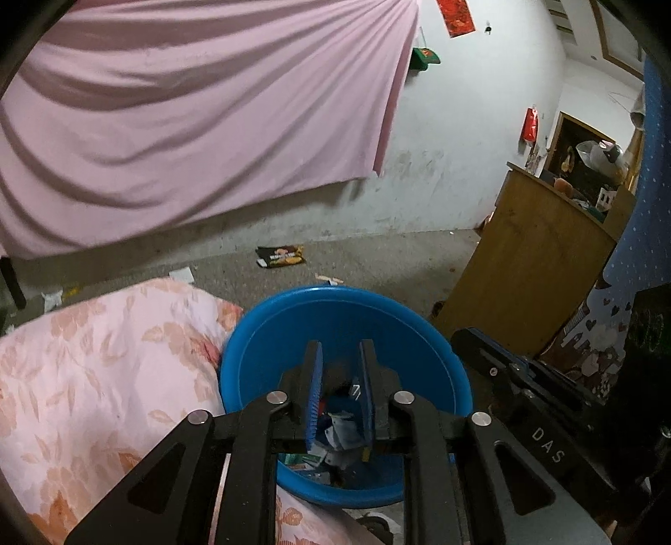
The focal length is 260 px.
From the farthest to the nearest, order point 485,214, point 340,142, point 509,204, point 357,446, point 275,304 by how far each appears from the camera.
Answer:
point 485,214 > point 340,142 > point 509,204 > point 357,446 > point 275,304

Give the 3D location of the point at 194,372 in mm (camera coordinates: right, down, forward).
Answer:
(-109, 69, 167)

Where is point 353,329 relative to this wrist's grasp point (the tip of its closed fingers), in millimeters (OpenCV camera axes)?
(24, 32, 231)

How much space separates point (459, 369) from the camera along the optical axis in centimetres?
27.2

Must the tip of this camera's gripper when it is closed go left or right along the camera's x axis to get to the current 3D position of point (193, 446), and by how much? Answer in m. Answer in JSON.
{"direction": "left", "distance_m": 0.039}

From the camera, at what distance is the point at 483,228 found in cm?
229.2

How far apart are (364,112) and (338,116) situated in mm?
123

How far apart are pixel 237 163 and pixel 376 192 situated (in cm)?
78.6

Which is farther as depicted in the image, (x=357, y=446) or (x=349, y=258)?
(x=349, y=258)

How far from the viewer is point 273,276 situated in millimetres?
1052

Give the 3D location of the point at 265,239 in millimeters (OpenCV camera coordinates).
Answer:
(-333, -199, 1157)

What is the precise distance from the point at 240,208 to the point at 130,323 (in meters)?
0.918

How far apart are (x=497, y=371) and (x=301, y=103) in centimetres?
97.9

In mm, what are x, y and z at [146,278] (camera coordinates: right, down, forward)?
(-779, -17, 845)

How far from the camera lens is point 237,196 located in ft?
2.833

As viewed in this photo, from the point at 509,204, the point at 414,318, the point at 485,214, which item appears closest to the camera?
the point at 414,318

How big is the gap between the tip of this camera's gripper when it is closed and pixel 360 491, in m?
0.132

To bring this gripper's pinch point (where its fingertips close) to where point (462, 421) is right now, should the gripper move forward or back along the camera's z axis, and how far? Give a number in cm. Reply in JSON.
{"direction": "back", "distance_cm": 6.5}

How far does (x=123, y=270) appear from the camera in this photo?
0.810 metres

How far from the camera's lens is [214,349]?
226 mm

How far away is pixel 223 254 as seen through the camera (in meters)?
1.076

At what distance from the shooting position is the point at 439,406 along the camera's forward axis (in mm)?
260

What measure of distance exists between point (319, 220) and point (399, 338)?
1.008m

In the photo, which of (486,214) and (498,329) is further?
(486,214)

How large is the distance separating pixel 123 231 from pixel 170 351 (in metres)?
0.794

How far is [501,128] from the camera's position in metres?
1.539

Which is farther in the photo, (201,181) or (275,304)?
(201,181)
